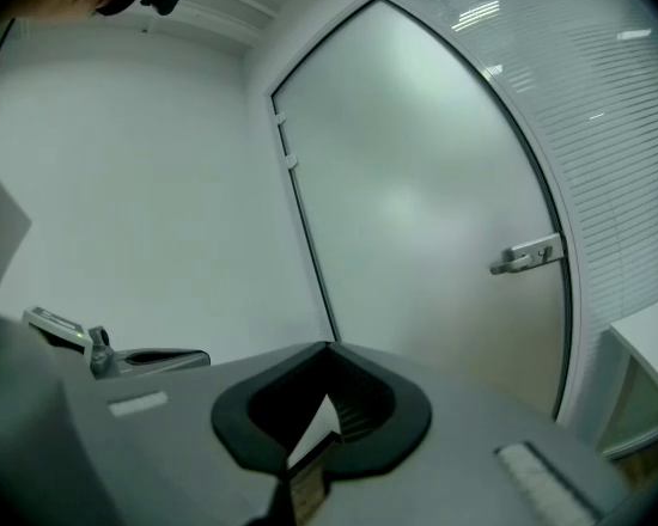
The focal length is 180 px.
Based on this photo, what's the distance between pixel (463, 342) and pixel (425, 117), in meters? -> 0.720 m.
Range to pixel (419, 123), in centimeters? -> 44.8 cm.
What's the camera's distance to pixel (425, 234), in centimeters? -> 51.0 cm.
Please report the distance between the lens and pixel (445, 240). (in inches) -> 18.7 in.
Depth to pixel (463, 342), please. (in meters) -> 0.468 m.
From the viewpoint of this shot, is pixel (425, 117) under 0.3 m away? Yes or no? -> No.
